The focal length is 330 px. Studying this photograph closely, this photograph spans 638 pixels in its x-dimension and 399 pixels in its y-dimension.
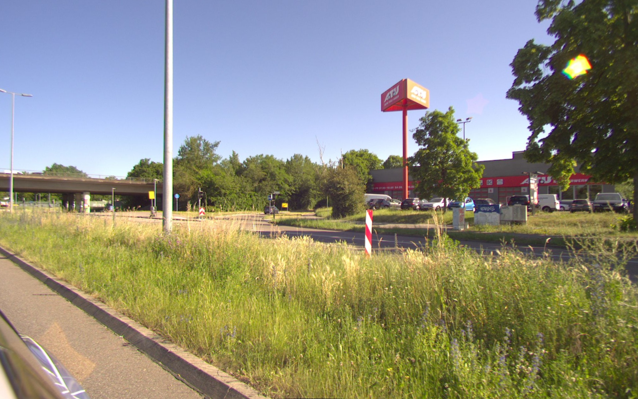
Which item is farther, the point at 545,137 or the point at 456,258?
the point at 545,137

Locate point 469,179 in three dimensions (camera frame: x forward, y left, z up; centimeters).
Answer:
(2684, -1260, 152)

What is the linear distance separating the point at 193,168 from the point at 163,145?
6677 cm

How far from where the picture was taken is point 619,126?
1619 centimetres

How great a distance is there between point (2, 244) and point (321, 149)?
127 ft

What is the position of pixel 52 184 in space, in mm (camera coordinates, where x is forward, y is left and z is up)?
(61878, 48871, 2570)

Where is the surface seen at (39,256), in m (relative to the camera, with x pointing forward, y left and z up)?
(8.33, 6.90, -1.41)

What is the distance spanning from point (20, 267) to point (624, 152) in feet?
79.4

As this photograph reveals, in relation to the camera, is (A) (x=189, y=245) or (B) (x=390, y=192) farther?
(B) (x=390, y=192)

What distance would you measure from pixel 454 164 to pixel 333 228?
36.6 ft

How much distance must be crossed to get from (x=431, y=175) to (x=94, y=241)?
24.0 m

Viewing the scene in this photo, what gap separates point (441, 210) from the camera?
32.7m

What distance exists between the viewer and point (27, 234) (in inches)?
485

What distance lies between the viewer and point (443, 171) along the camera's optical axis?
28776mm

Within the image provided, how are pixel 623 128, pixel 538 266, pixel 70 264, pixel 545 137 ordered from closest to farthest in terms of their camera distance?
pixel 70 264
pixel 538 266
pixel 623 128
pixel 545 137

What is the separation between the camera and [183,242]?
7.12 meters

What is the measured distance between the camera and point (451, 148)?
26143 mm

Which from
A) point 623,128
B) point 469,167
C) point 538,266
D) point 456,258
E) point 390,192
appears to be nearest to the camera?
point 538,266

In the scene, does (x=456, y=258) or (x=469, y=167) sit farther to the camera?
(x=469, y=167)

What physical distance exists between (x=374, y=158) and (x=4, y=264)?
2902 inches

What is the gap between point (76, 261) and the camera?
685 cm

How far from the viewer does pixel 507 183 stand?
4931cm

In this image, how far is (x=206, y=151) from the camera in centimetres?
7357
